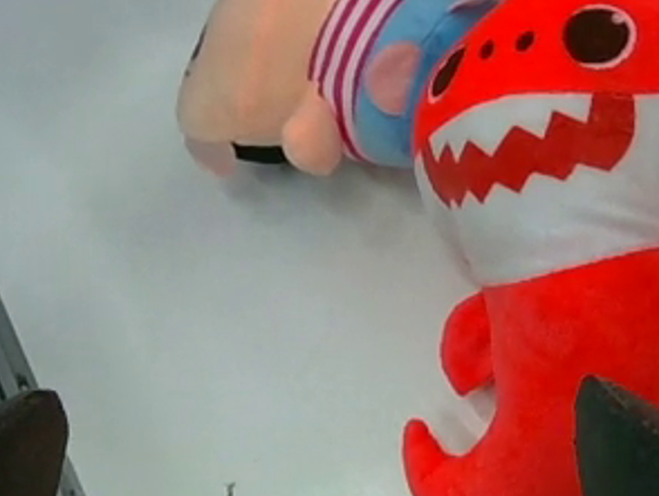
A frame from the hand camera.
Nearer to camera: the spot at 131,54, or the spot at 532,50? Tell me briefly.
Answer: The spot at 532,50 is nearer the lens.
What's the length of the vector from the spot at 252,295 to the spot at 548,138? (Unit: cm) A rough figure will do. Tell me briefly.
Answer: Around 22 centimetres.
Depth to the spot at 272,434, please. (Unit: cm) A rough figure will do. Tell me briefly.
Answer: 41 centimetres, roughly.
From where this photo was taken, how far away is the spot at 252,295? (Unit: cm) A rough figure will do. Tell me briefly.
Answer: That's 46 centimetres.
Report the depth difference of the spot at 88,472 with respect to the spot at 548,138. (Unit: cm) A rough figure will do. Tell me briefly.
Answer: That's about 19 centimetres.
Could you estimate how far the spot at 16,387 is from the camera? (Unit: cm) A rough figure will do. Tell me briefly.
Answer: It's about 53 centimetres away.
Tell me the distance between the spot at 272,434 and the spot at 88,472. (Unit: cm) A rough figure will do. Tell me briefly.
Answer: About 12 centimetres.
